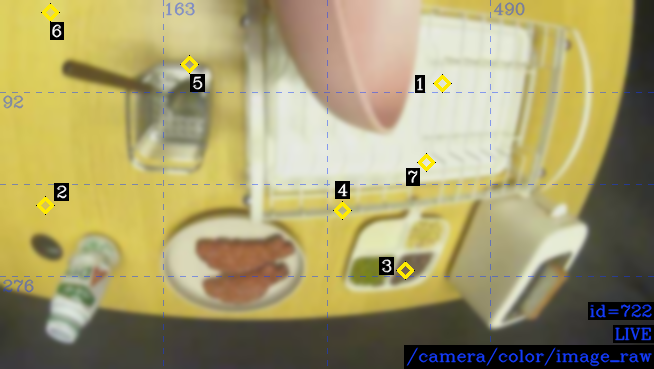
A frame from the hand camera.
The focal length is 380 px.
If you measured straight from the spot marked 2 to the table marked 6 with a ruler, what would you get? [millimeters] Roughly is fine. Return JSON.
{"answer_mm": 296}
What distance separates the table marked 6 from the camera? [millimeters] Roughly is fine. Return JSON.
{"answer_mm": 289}
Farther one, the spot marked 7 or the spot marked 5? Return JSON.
{"answer": "spot marked 7"}
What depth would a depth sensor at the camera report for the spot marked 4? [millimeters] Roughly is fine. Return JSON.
{"answer_mm": 427}
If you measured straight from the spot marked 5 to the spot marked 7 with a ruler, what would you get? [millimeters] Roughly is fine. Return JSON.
{"answer_mm": 336}
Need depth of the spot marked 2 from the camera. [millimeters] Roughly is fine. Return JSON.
{"answer_mm": 414}
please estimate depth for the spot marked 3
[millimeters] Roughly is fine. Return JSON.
{"answer_mm": 609}
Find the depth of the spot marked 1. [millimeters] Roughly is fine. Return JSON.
{"answer_mm": 448}
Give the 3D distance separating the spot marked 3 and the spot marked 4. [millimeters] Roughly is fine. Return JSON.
{"answer_mm": 252}
